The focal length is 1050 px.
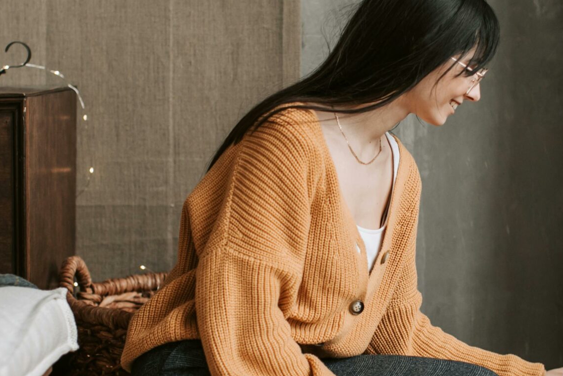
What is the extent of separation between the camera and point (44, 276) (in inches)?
88.6

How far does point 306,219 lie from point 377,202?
0.25 meters

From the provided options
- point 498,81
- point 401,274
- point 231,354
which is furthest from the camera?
point 498,81

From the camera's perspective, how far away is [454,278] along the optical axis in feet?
8.19

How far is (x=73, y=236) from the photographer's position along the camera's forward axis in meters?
2.49

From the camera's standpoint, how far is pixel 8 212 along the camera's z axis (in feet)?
7.04

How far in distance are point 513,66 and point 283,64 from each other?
541 mm

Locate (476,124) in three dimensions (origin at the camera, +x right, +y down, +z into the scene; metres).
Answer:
(0.46, -0.15, 2.45)

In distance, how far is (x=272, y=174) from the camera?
66.6 inches

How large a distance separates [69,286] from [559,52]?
122 cm

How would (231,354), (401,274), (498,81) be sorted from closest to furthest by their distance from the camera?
(231,354)
(401,274)
(498,81)

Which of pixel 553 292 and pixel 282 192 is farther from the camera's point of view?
pixel 553 292

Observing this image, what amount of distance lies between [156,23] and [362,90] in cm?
89

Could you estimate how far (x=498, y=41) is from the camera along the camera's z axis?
1809 mm

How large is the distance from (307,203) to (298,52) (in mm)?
871

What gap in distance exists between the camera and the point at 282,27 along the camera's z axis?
98.1 inches

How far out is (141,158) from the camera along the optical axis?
255cm

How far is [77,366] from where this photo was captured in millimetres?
2217

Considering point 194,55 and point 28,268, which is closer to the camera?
point 28,268

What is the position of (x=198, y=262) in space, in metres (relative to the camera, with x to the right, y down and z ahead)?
(-0.14, 0.12, 1.77)

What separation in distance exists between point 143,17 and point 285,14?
34cm

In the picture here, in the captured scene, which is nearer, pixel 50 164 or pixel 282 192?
pixel 282 192

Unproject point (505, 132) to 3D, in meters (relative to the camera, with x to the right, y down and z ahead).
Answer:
(0.53, -0.13, 2.45)
